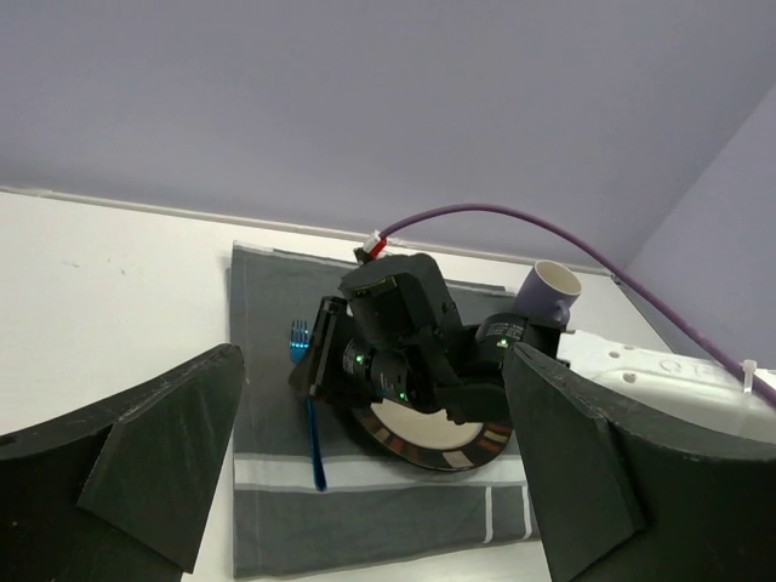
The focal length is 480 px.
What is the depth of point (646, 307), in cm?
97.1
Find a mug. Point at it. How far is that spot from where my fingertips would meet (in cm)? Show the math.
Where the fingertips would meet: at (372, 349), depth ≈ 14.9 cm
Mug: at (551, 290), depth ≈ 69.2 cm
Forward = object depth - fingertip depth = 69.2 - 14.9 = 54.3 cm
Right of the fingertips ≈ 23.9 cm
Down from the fingertips ≈ -2.7 cm
Total distance = sqrt(forward^2 + right^2 + down^2) = sqrt(54.3^2 + 23.9^2 + (-2.7)^2) = 59.4 cm
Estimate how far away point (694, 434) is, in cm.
7.6
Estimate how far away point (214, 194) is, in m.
0.71
